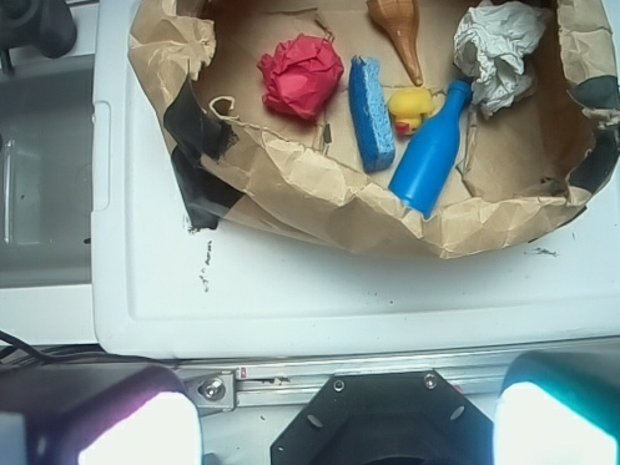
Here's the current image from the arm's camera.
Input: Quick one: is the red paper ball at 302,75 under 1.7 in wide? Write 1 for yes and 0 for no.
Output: 0
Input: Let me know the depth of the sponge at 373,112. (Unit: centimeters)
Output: 26.9 cm
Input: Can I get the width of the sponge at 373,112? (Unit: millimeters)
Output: 24 mm
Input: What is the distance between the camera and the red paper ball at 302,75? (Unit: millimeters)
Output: 253 mm
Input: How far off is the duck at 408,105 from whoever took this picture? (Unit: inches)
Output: 10.8 in
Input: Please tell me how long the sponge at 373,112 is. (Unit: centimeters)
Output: 7.7 cm
